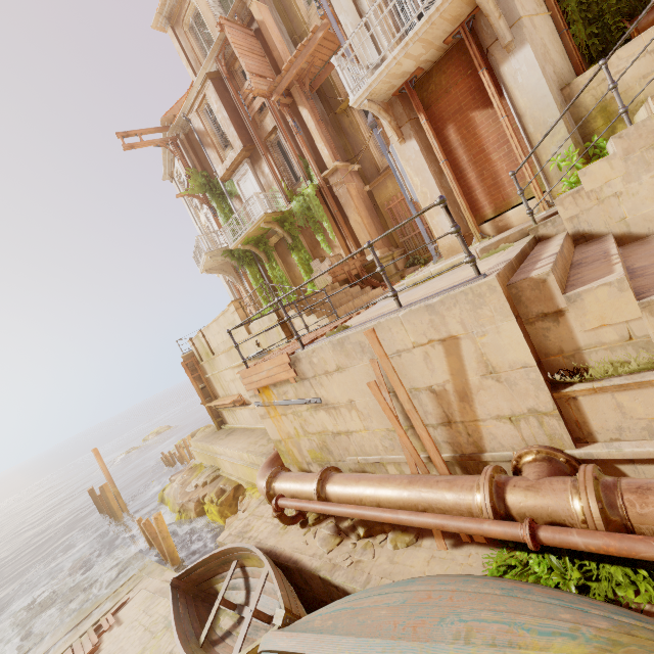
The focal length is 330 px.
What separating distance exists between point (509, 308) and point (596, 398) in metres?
1.22

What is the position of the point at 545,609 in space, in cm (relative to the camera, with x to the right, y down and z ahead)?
(171, 221, 256)

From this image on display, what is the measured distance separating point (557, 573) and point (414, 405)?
7.28 ft

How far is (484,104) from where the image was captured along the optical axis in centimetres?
754

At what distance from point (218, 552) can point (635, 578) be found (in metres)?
7.38

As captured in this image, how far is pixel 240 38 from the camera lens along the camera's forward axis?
46.0ft

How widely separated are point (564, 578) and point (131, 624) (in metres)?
12.6

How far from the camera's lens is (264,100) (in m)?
15.4

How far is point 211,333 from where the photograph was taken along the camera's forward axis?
16.6m

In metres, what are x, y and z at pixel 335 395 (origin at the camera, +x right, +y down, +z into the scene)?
(0.14, 1.14, 5.38)

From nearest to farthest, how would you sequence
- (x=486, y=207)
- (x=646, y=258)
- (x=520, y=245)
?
(x=646, y=258)
(x=520, y=245)
(x=486, y=207)

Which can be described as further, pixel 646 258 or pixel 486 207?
pixel 486 207

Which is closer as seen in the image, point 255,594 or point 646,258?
point 646,258

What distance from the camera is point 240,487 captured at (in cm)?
1507

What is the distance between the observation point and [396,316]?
418 cm

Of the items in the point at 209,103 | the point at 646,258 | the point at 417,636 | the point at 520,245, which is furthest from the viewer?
the point at 209,103

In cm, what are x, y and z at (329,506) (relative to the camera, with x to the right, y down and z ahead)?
(4, 268, 489)

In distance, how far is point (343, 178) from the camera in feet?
47.1

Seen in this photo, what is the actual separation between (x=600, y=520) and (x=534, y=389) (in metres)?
1.21

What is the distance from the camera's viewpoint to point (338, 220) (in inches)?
601

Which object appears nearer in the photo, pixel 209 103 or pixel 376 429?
pixel 376 429

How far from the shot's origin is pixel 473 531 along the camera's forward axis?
3.37 metres

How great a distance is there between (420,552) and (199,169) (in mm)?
21691
